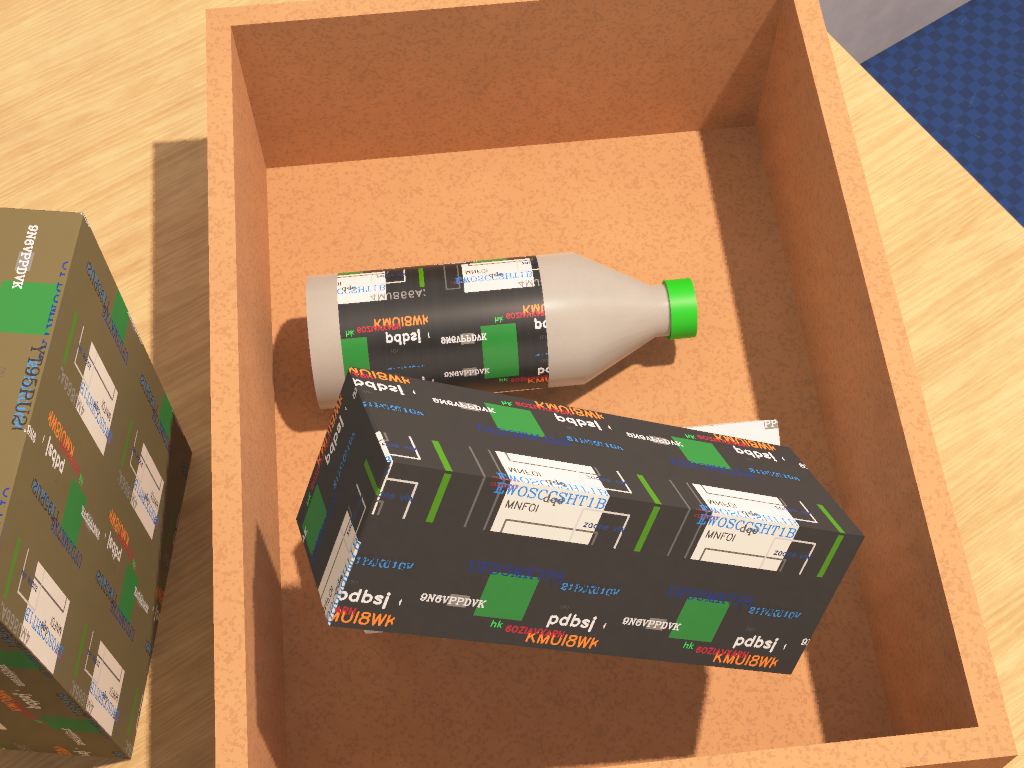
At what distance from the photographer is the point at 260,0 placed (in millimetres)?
891

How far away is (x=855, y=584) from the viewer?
71.5 cm

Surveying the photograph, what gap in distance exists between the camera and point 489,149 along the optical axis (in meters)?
0.83

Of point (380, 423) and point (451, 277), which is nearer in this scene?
point (380, 423)

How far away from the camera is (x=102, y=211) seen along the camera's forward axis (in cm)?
82.0

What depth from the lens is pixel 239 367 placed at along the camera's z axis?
640 mm

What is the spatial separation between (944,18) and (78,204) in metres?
1.55

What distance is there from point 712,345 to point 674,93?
143mm

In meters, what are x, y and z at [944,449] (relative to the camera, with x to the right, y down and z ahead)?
(0.218, 0.033, 0.751)

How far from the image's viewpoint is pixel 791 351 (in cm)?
77.4

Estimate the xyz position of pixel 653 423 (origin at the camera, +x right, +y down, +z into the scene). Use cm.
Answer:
(5.6, 1.6, 59.2)

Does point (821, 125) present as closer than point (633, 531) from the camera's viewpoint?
No

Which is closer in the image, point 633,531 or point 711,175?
point 633,531

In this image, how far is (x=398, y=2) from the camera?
73.3 cm

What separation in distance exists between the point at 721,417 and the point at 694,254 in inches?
3.88

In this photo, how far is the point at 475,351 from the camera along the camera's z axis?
712 mm

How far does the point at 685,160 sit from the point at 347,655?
13.14 inches
